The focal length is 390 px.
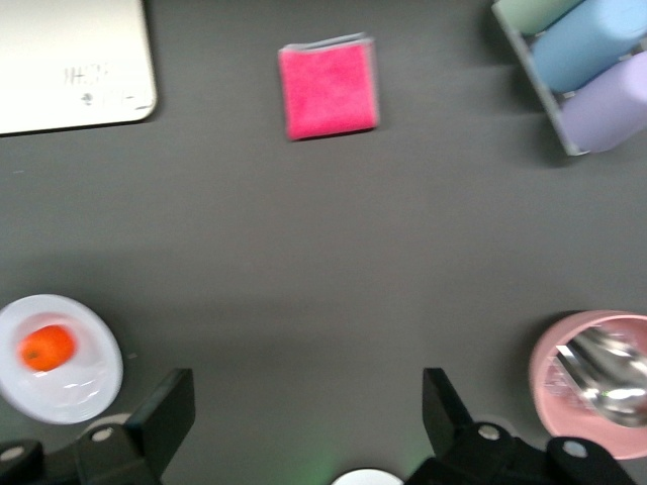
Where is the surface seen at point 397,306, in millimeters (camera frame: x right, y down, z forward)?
(105, 93, 579)

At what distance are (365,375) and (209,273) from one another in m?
0.29

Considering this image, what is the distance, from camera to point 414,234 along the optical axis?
0.56 meters

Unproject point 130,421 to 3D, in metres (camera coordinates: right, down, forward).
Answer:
(-0.059, 0.053, 0.116)

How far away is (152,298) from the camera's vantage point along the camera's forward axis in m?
0.62

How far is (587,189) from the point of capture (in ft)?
1.72

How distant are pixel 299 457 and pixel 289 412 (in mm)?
82

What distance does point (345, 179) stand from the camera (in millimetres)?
552

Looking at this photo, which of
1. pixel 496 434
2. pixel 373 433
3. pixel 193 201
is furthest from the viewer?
pixel 373 433

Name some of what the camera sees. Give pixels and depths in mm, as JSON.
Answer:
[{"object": "spoon", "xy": [607, 374], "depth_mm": 502}]

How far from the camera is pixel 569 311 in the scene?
1.821ft

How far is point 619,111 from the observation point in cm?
38.2

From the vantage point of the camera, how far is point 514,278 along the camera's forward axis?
0.56m

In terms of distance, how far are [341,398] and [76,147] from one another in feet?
1.83

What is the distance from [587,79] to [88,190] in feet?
2.22

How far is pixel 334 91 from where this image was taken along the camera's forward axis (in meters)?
0.52

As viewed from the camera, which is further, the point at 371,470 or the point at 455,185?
the point at 371,470

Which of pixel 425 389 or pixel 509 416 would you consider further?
pixel 509 416
